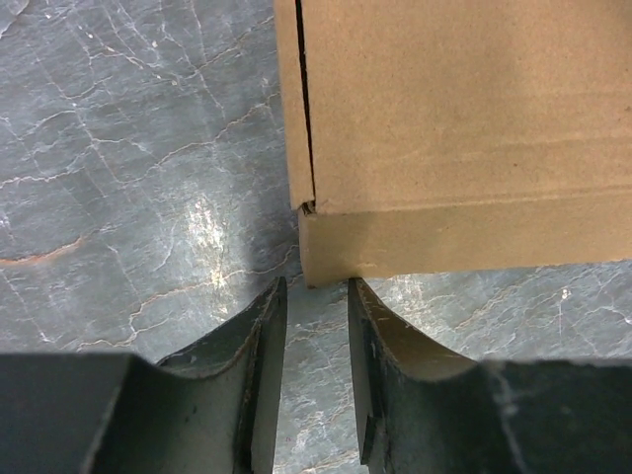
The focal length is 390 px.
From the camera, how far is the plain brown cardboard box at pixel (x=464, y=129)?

9.7 centimetres

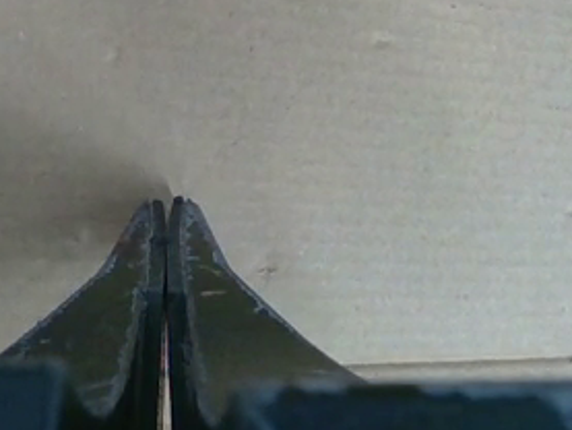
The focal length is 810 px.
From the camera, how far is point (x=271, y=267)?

16.7 centimetres

